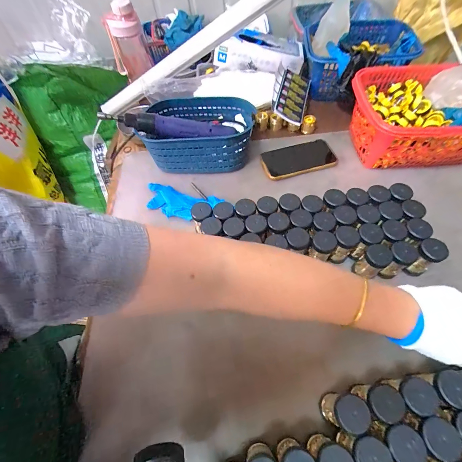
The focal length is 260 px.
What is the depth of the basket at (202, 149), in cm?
54.2
